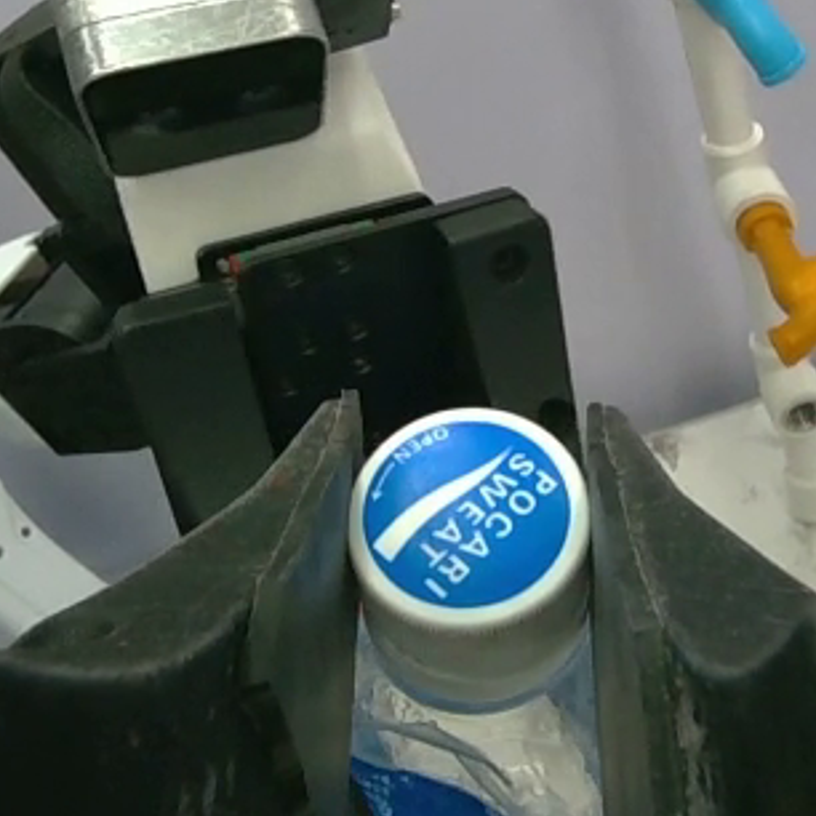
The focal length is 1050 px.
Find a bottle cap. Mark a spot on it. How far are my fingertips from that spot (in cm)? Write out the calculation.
Where the fingertips would meet: at (489, 428), depth ≈ 14.9 cm
Bottle cap: at (473, 497), depth ≈ 11.9 cm
Ahead = object depth − fingertip depth = 11.9 − 14.9 = -3.0 cm
Right of the fingertips ≈ -0.1 cm
Down from the fingertips ≈ 0.4 cm
Total distance = √(ahead² + right² + down²) = √((-3.0)² + (-0.1)² + 0.4²) = 3.0 cm
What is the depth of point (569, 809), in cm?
15.8
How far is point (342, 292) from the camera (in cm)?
20.3
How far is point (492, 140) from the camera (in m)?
0.720
